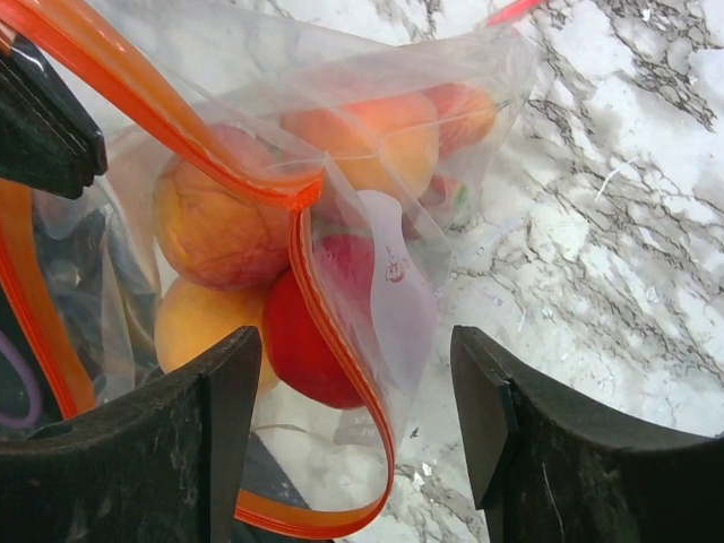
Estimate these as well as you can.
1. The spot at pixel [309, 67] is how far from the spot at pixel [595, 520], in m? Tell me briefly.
roughly 0.361 m
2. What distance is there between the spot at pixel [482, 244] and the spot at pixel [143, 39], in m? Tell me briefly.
It's about 0.312 m.
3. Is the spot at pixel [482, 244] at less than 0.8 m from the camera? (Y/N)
Y
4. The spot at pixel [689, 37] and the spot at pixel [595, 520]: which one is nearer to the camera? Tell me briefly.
the spot at pixel [595, 520]
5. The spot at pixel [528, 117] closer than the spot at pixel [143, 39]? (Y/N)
Y
